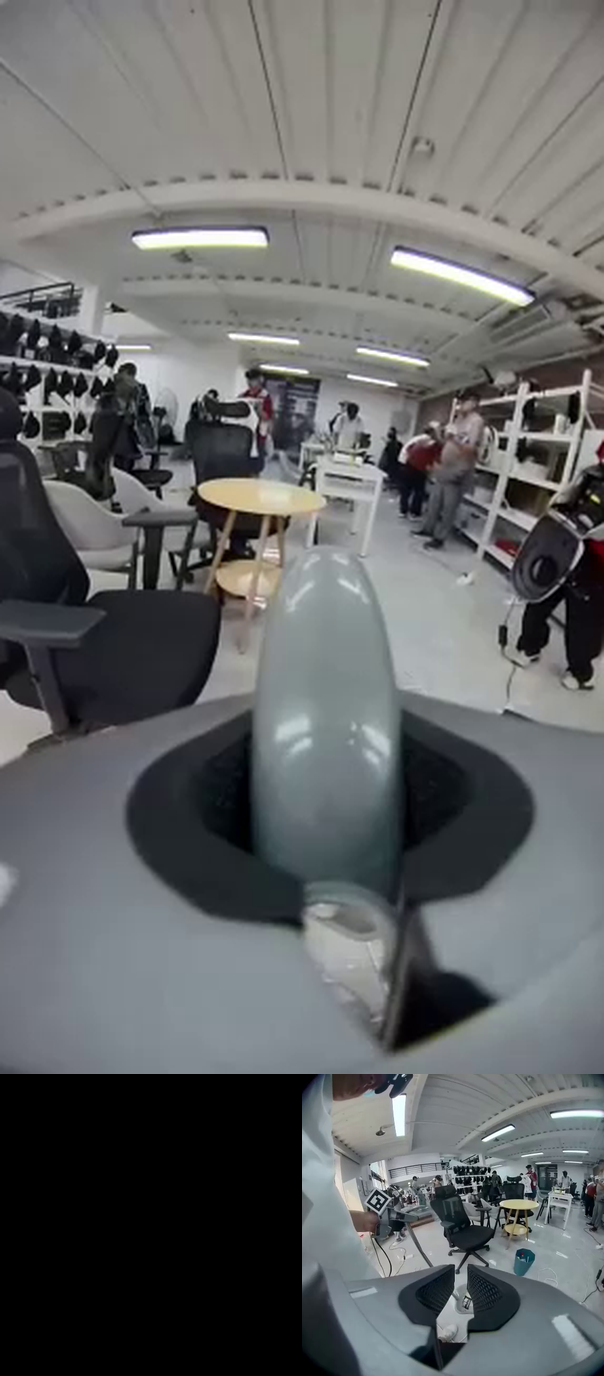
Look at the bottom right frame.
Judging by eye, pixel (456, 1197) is 1.3 m from the camera.
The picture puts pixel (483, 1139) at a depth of 2.0 m.
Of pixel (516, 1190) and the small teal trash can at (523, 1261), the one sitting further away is pixel (516, 1190).
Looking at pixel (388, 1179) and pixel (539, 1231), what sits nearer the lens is pixel (539, 1231).
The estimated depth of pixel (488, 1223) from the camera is 1.6 m.
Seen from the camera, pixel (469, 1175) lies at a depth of 3.2 m.
